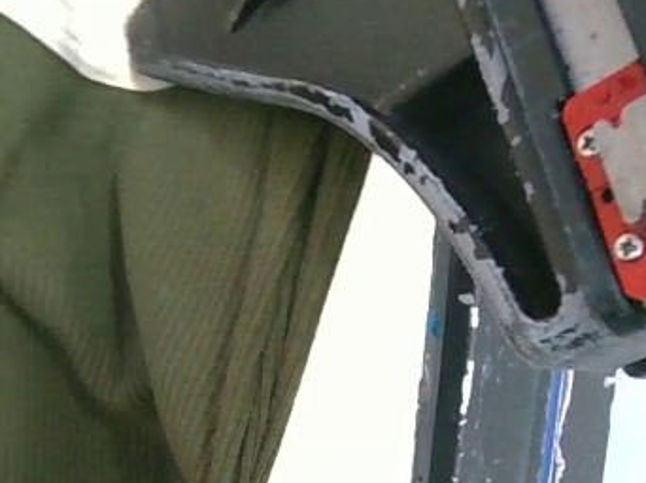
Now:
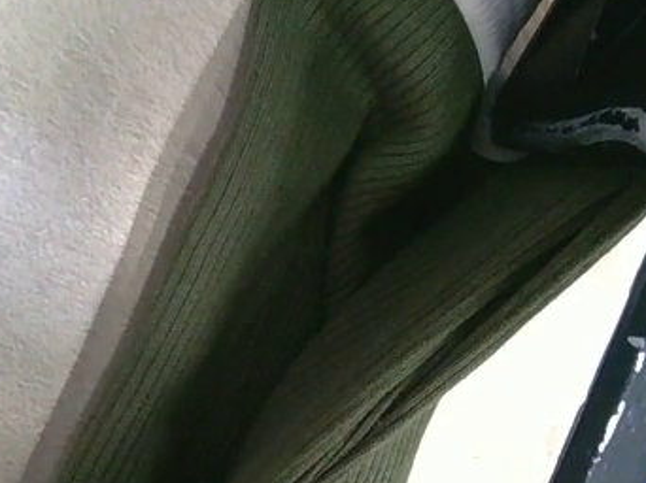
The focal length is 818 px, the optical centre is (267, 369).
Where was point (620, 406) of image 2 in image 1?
[468, 365]
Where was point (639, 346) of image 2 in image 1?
[468, 302]
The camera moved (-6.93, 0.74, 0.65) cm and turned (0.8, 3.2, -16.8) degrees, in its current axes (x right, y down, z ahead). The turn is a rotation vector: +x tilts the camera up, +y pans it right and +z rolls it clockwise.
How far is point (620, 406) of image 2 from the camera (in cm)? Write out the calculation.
Same point in image 1: (468, 365)
Lens distortion: small
Without the rotation = (468, 365) rotated by (-0.8, -3.2, 16.8) degrees = (412, 427)
Parallax in x = 412 - 620 = -208 px
Pixels from centre = 412 - 267 = 145 px
Depth = (focal length * move right - pixels from centre * move ahead) / parallax = (818 * (-6.93) - 145 * 0.65) / (-208) = (-5668.74 - 94.25) / (-208) = -5762.99 / (-208) = 27.7 cm
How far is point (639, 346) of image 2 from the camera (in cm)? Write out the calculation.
Same point in image 1: (468, 302)
Lens distortion: small
Without the rotation = (468, 302) rotated by (-0.8, -3.2, 16.8) degrees = (430, 368)
Parallax in x = 430 - 639 = -209 px
Pixels from centre = 430 - 267 = 163 px
Depth = (focal length * move right - pixels from centre * move ahead) / parallax = (818 * (-6.93) - 163 * 0.65) / (-209) = (-5668.74 - 105.95) / (-209) = -5774.69 / (-209) = 27.6 cm
